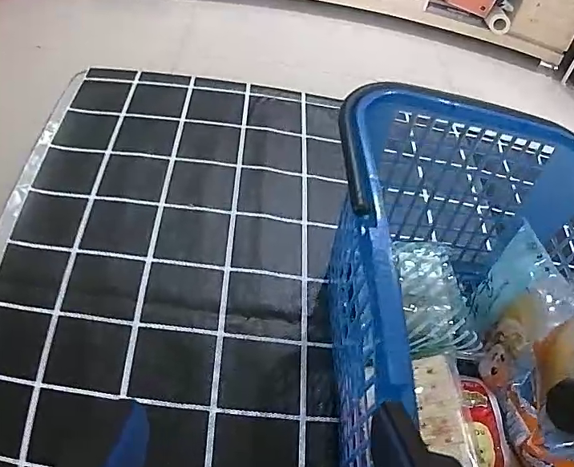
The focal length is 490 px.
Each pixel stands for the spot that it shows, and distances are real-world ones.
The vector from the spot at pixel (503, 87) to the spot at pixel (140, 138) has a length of 1339 millimetres.
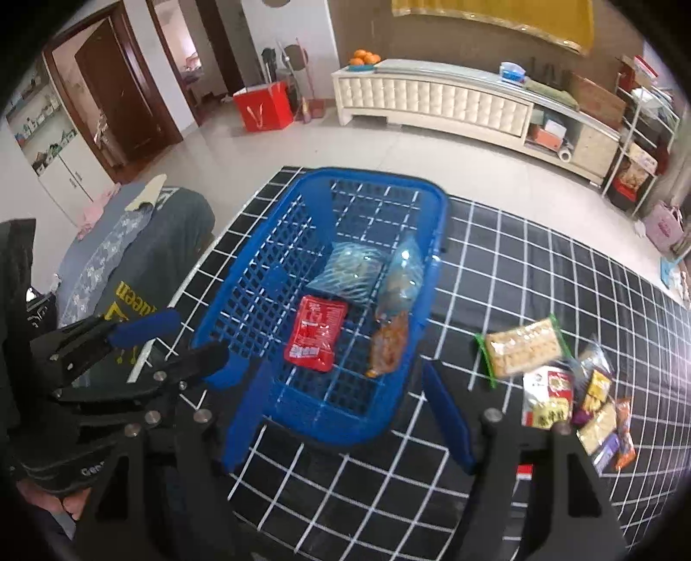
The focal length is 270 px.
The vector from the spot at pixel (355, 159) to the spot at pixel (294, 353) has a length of 1162 millimetres.
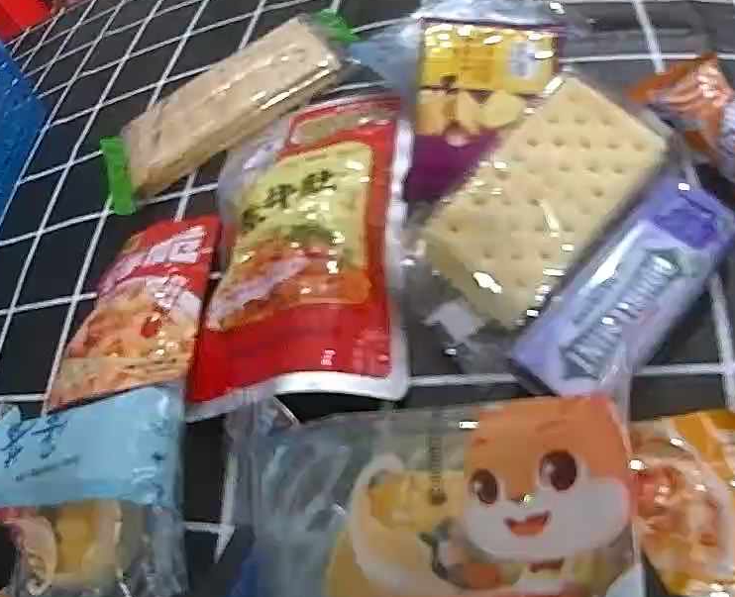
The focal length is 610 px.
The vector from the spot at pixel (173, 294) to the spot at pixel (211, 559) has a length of 88 millimetres.
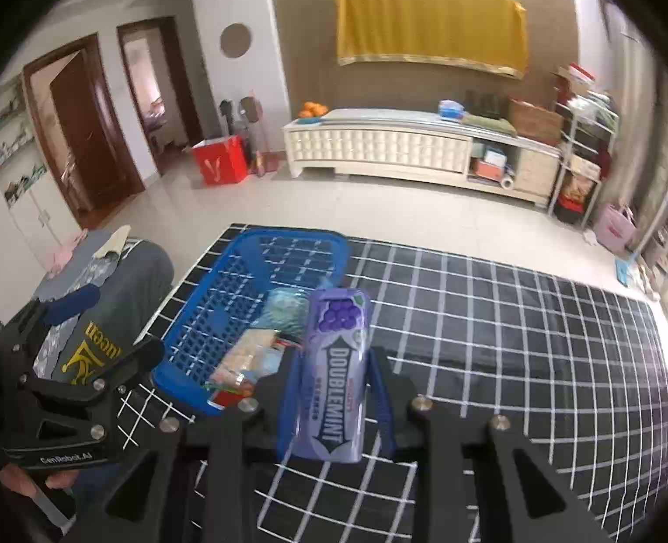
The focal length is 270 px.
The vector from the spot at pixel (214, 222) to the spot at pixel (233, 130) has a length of 824 millimetres.
